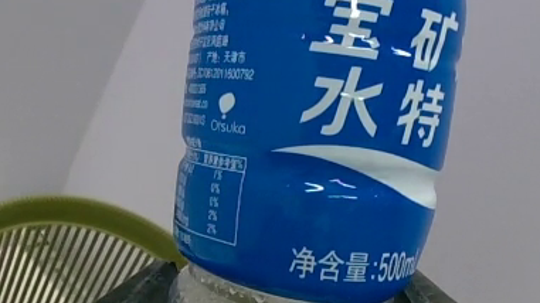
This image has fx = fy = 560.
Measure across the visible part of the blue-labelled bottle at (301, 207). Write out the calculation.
Physical size ≈ 5.5 cm
Edge pixels: (177, 194), (429, 222)
Size in pixels = √((429 - 177)² + (222 - 194)²) = 254 px
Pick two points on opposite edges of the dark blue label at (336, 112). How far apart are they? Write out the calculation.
Physical size ≈ 5.6 cm
Edge pixels: (186, 95), (449, 125)
Size in pixels = √((449 - 186)² + (125 - 95)²) = 265 px
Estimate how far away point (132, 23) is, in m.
0.621
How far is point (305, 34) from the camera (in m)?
0.102
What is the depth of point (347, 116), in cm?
10.5
